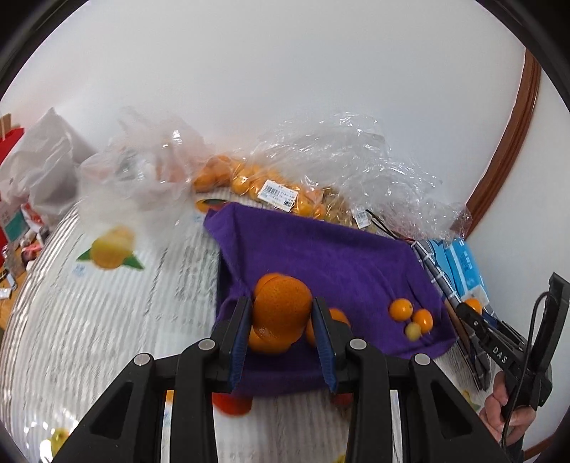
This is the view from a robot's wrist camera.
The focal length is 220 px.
The point at <405, 126> and the point at <126, 220>: which is further from the camera? The point at <405, 126>
The point at <385, 131> vs the purple towel tray seen at <320, 256>, which is nearer the lens? The purple towel tray seen at <320, 256>
Which is farther from the spot the photo was taken from, the point at <108, 232> or the point at <293, 179>? The point at <293, 179>
the depth at the point at <361, 331>, in inches? ~9 inches
is the point at <338, 297> further away than 5.9 inches from cam
Reply YES or NO. YES
What distance separates the purple towel tray seen at <320, 256> from the point at <108, 232>, in inches? ~11 inches
